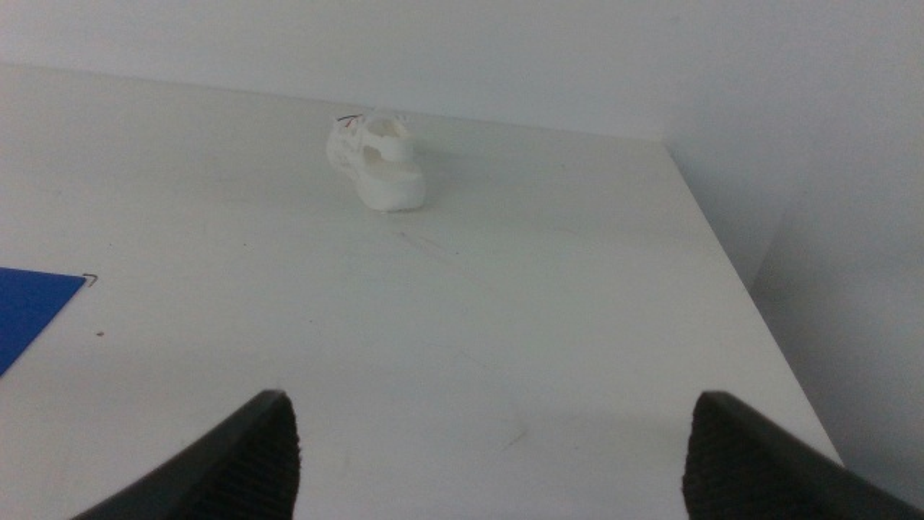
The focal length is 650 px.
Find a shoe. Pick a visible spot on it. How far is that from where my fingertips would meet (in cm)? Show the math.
Where the fingertips would meet: at (492, 439), depth ≈ 11.9 cm
Shoe: at (370, 142), depth ≈ 46.5 cm
Forward = object depth - fingertip depth = 46.5 - 11.9 = 34.6 cm
Right of the fingertips ≈ -6.6 cm
Down from the fingertips ≈ -11.8 cm
Total distance = sqrt(forward^2 + right^2 + down^2) = sqrt(34.6^2 + (-6.6)^2 + (-11.8)^2) = 37.1 cm
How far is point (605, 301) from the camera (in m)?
0.410
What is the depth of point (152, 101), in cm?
60.2
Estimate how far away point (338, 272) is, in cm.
40.2
